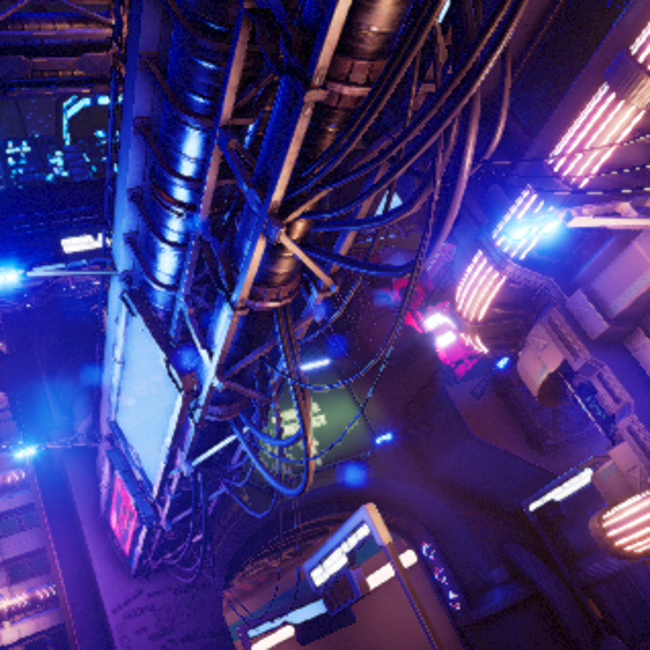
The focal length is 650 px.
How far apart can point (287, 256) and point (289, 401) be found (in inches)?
912

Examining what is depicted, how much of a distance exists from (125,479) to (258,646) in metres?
35.8

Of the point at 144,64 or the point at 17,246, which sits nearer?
the point at 144,64

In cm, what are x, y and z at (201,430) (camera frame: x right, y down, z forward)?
(-349, 292, 1774)

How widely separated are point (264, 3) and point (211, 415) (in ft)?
33.9

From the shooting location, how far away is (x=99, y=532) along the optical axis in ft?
92.9

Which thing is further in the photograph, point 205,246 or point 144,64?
point 205,246

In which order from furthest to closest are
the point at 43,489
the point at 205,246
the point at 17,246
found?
the point at 17,246, the point at 43,489, the point at 205,246

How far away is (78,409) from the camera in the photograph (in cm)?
2863

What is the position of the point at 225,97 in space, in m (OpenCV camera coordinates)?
(-1.74, -3.87, 11.06)

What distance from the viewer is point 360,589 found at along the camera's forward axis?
16860 millimetres

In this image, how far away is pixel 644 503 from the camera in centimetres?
1013

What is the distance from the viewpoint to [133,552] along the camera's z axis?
2486cm

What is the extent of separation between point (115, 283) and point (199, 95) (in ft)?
25.1

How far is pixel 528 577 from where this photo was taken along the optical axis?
3306 centimetres

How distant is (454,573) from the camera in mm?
35574

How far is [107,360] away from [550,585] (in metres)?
23.9

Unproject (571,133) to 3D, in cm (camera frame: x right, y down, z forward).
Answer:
(349, -275, 988)

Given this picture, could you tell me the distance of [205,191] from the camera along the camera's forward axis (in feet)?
41.8

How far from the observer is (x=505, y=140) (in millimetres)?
12230

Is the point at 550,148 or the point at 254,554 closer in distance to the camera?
the point at 550,148

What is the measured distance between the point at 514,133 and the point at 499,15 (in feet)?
18.0

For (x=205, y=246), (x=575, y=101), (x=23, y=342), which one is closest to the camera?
(x=575, y=101)
